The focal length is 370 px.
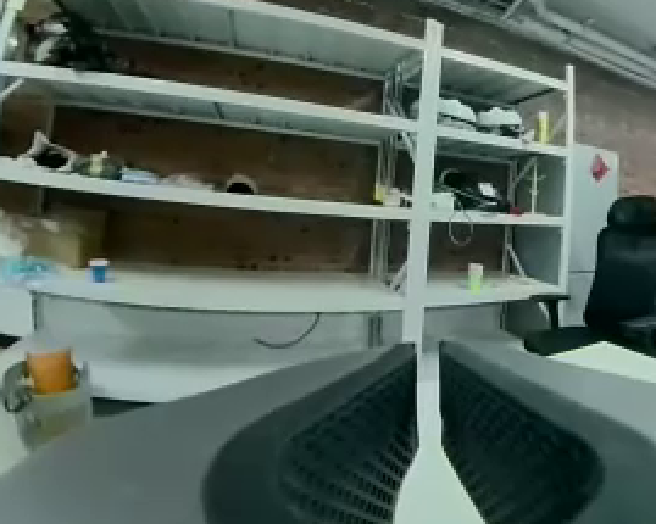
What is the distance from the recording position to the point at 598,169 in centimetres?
184.6

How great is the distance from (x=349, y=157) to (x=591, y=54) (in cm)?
221.5

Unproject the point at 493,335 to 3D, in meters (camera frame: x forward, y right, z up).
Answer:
(2.316, 1.061, -0.525)

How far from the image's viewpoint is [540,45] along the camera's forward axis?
225.8 centimetres

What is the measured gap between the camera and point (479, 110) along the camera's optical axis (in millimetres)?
2190

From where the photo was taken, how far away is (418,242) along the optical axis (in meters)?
1.66

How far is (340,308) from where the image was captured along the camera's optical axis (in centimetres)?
161.5

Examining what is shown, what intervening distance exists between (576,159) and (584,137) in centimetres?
106.0

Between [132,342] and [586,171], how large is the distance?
2.75 metres

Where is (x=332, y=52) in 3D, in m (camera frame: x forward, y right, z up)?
(1.775, -0.017, 1.104)

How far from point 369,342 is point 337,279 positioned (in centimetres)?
48.4

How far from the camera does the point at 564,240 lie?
1817 millimetres

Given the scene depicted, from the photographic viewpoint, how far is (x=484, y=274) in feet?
7.42

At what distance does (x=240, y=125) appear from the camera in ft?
6.48

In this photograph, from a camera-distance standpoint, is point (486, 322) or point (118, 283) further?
point (486, 322)

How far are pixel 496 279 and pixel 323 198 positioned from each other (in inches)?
44.81

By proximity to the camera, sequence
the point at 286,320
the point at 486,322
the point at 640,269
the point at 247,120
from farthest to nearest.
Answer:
the point at 486,322 → the point at 286,320 → the point at 247,120 → the point at 640,269

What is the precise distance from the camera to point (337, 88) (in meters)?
2.04

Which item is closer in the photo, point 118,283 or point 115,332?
point 118,283

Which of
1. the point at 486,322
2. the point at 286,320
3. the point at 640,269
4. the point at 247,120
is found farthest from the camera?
the point at 486,322

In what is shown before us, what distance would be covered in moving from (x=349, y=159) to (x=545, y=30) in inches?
68.19

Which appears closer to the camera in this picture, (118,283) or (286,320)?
(118,283)

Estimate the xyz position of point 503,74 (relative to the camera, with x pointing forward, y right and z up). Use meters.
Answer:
(1.620, 0.910, 0.982)
